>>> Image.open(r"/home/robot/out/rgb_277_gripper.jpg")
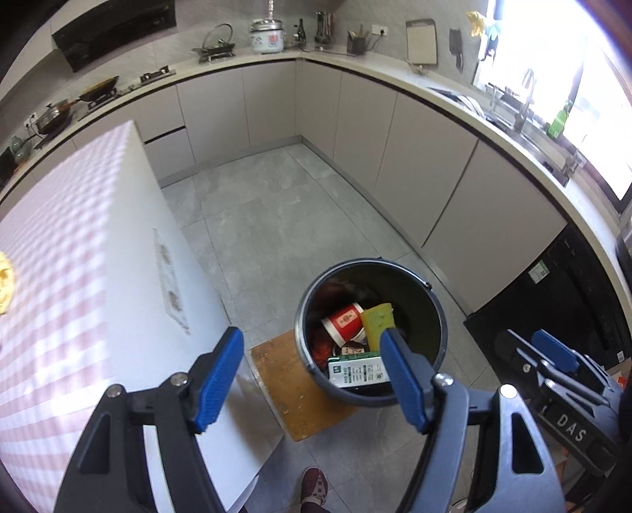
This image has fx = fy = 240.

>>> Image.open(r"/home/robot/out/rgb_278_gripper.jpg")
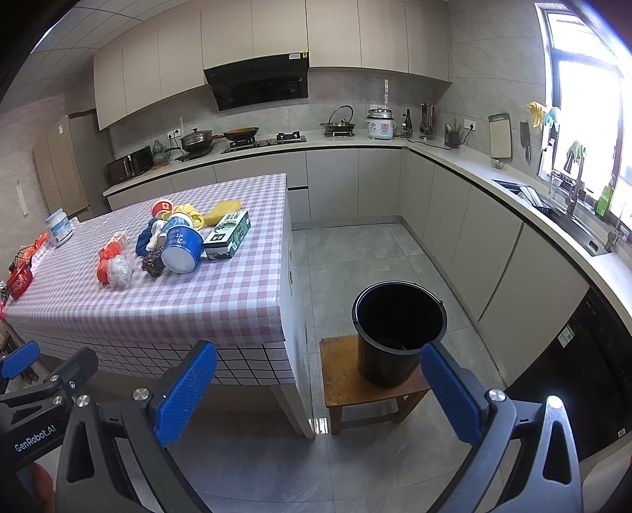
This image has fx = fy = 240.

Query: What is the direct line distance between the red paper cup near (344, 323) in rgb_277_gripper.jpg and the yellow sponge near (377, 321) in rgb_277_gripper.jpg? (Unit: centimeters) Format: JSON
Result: {"estimate_cm": 6.6}
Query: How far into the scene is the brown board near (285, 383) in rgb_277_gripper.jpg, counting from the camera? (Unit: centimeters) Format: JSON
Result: {"estimate_cm": 51.6}
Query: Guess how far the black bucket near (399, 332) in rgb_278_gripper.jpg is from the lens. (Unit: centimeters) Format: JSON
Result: {"estimate_cm": 71.9}
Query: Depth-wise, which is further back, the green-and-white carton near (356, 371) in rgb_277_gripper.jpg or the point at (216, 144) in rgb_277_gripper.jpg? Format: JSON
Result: {"estimate": "point at (216, 144) in rgb_277_gripper.jpg"}
